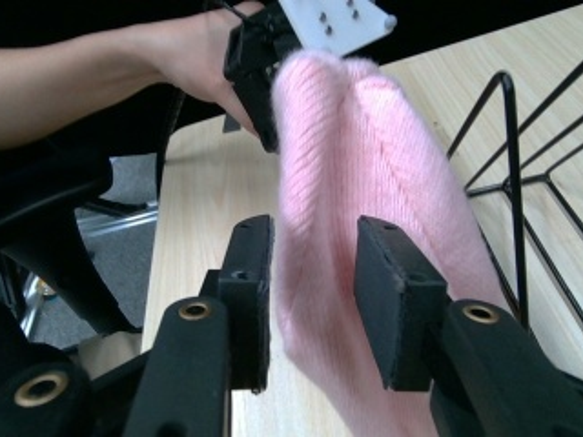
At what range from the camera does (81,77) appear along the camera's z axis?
30.9 cm

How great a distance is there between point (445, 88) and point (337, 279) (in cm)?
35.3

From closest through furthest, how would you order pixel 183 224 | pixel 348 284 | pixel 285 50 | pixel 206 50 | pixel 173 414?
pixel 173 414, pixel 348 284, pixel 285 50, pixel 206 50, pixel 183 224

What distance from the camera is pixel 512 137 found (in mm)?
135

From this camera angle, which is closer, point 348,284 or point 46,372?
point 46,372

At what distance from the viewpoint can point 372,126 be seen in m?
0.124

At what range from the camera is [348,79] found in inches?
5.01

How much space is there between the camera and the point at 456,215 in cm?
11.9

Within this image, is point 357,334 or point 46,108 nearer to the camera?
point 357,334

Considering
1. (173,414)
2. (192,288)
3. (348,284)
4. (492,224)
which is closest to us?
(173,414)

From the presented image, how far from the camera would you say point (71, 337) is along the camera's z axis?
1.111 meters

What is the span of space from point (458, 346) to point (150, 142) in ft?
4.322

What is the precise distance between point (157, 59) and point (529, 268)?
30.0cm

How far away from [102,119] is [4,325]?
963 millimetres

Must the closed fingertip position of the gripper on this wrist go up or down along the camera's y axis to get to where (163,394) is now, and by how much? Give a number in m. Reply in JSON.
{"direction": "down", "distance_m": 0.016}

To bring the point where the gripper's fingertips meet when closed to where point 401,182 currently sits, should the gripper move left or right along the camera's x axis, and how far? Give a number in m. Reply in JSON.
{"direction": "right", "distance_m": 0.029}

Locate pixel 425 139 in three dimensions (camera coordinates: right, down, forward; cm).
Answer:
(4.1, -2.4, 12.2)

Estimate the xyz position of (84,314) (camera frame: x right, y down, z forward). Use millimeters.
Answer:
(-288, 133, 538)

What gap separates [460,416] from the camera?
0.069 metres

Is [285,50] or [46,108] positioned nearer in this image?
[285,50]

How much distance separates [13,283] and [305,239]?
1.304m

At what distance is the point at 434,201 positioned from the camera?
119 mm

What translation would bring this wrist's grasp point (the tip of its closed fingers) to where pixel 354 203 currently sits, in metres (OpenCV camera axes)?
(0.016, -0.011, 0.015)

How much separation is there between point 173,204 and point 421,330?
0.349 meters

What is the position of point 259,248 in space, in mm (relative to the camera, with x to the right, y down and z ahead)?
(-7, 7, 86)

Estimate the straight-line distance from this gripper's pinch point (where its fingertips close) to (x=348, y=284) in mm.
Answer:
21

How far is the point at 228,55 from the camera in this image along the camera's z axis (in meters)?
0.252
